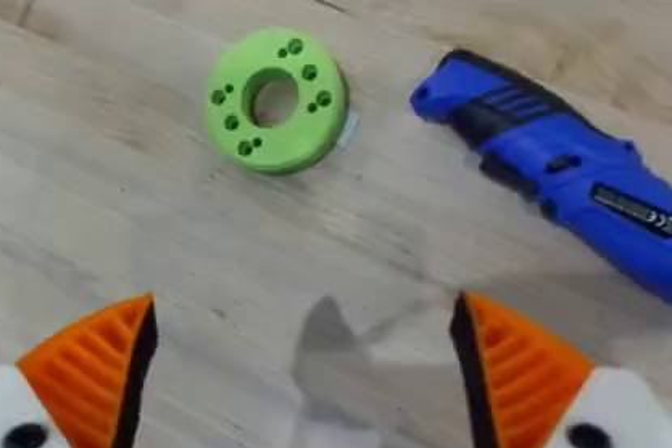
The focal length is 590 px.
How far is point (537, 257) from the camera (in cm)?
34.5
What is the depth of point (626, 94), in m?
0.334
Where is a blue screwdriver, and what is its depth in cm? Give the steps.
Position in the image: (592, 182)
Opposite edges: (574, 233), (635, 148)
Span in pixels = √((635 - 574)² + (233 - 148)²) = 105 px
True span ≈ 5.3 cm
Depth = focal length · true span / span in pixels = 590 · 5.3 / 105 = 29.8 cm
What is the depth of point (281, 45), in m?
0.364
